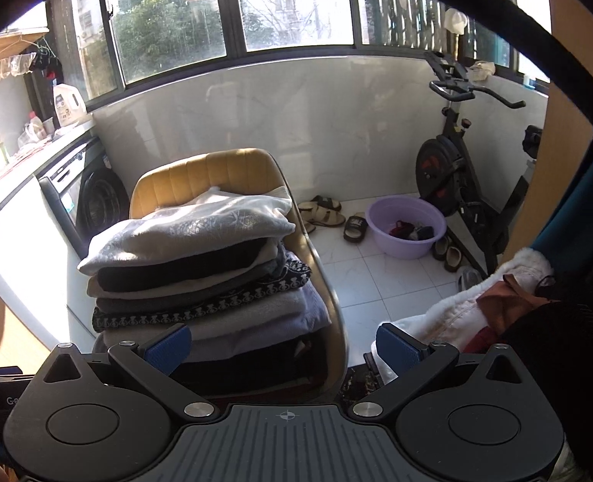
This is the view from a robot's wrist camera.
Input: How far apart are the purple basin seen at (407, 226) and the exercise bike seen at (462, 159) in real space, point to point?
Output: 2 ft
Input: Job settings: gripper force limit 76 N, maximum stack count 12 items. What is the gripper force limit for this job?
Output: 76 N
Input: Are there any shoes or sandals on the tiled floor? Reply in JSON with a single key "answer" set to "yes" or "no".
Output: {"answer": "yes"}
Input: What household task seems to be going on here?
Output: folding and stacking clothes
Input: How much is the distance from pixel (440, 78) to the white fleecy garment seen at (470, 305)?
Output: 4 ft
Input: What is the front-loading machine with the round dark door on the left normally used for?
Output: washing clothes
